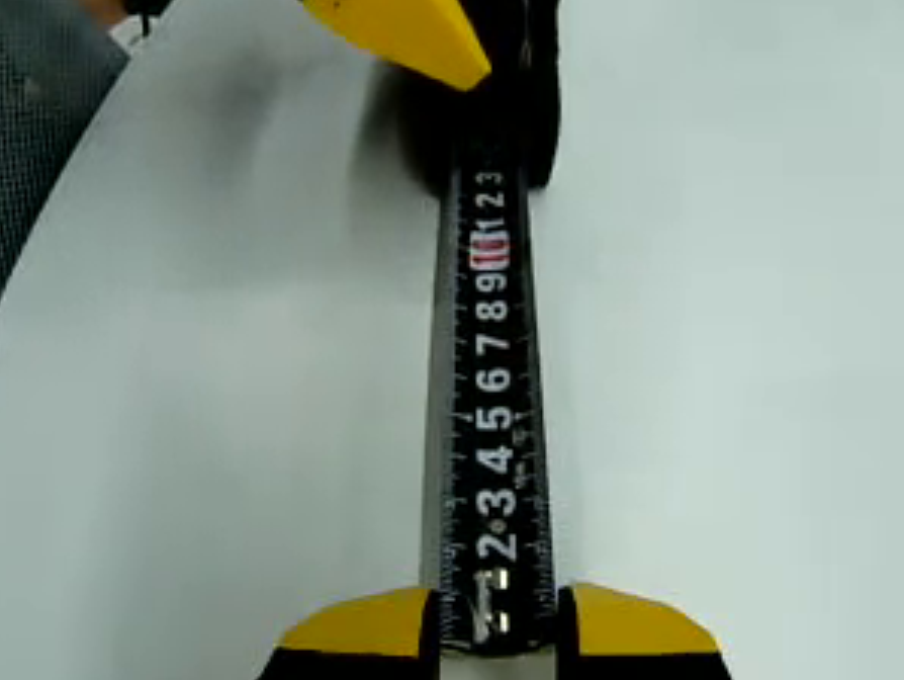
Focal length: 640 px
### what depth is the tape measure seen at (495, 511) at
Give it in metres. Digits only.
0.118

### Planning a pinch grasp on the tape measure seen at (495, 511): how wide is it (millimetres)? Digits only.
21

